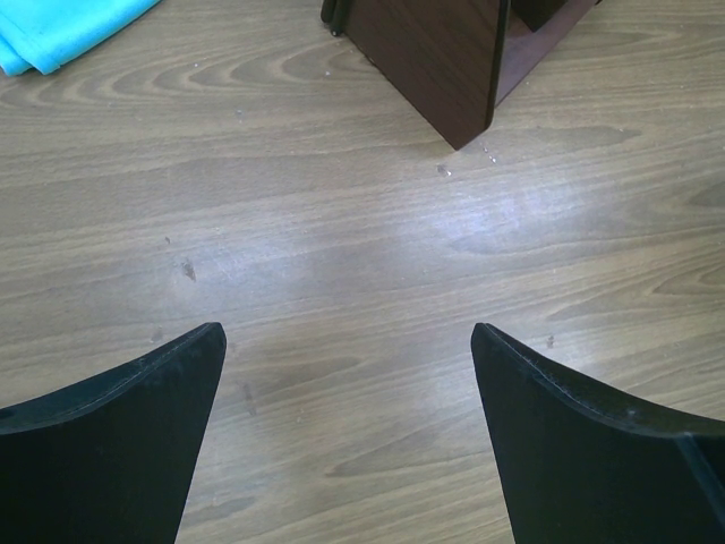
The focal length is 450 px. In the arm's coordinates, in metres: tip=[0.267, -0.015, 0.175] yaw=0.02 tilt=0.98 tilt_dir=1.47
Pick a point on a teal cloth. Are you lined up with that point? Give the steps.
Teal cloth: at (43, 33)
Spot straight below the gripper: (315, 327)
Gap right in the image ≈ -0.170 m
Gap up in the image ≈ 0.180 m
Image right, in the arm's axes = (cos(yaw), sin(yaw)) = (cos(0.02), sin(0.02)) = (1.000, 0.020)
Image up, in the arm's axes = (-sin(yaw), cos(yaw)) = (-0.020, 1.000)
Move = gap right × image right + gap up × image up = -0.170 × (1.000, 0.020) + 0.180 × (-0.020, 1.000) = (-0.174, 0.177) m
Target = tip + move = (0.267, -0.015) + (-0.174, 0.177) = (0.093, 0.162) m
Length of the move = √((-0.174)² + 0.177²) = 0.248 m
Lined up (within 0.02 m)? 0.248 ≥ 0.02, so no
